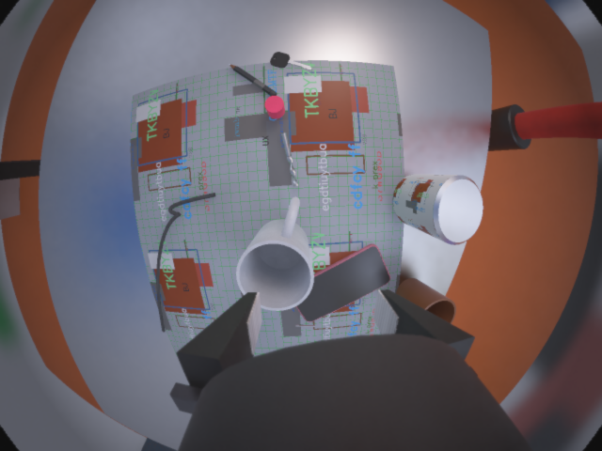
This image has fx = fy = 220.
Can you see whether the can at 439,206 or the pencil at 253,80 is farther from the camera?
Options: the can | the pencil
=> the pencil
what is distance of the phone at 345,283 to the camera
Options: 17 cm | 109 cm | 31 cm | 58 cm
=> 31 cm
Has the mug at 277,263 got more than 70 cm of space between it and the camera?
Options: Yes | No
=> No
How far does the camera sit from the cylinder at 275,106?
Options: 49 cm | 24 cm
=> 24 cm
